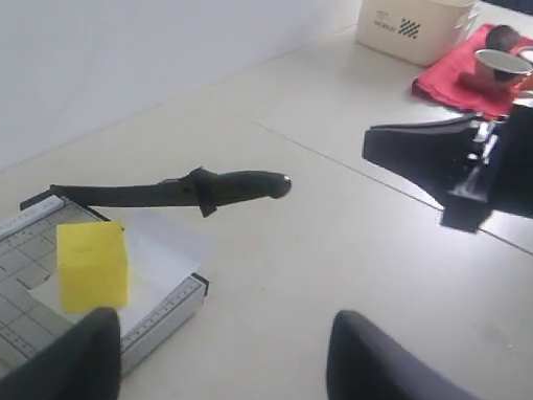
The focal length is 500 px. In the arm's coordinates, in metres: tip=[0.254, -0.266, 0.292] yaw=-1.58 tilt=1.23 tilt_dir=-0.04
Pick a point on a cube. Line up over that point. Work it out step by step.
Cube: pixel (92, 266)
Where the gripper would land: below the image
Offset right in the image ≈ -0.092 m
Offset up in the image ≈ 0.251 m
Image right, in the arm's axes = (cos(yaw), sin(yaw)) = (cos(-1.58), sin(-1.58)) = (-0.009, -1.000)
Image up, in the arm's axes = (-sin(yaw), cos(yaw)) = (1.000, -0.009)
Move = offset right · image right + offset up · image up = -0.092 · (-0.009, -1.000) + 0.251 · (1.000, -0.009) = (0.252, 0.090) m
Goal = tip + move = (0.254, -0.266) + (0.252, 0.090) = (0.506, -0.176) m
Length of the move = √(0.252² + 0.090²) = 0.268 m
Lined up before moving (within 0.02 m)? 0.268 ≥ 0.02, so no
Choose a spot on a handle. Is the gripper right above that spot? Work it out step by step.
Handle: pixel (250, 186)
Where the gripper would land: below the image
Offset right in the image ≈ 0.039 m
Offset up in the image ≈ 0.283 m
Image right, in the arm's axes = (cos(yaw), sin(yaw)) = (cos(-1.58), sin(-1.58)) = (-0.009, -1.000)
Image up, in the arm's axes = (-sin(yaw), cos(yaw)) = (1.000, -0.009)
Move = offset right · image right + offset up · image up = 0.039 · (-0.009, -1.000) + 0.283 · (1.000, -0.009) = (0.283, -0.042) m
Goal = tip + move = (0.254, -0.266) + (0.283, -0.042) = (0.537, -0.308) m
Length of the move = √(0.283² + (-0.042)²) = 0.286 m
Lined up (within 0.02 m)? 0.286 ≥ 0.02, so no
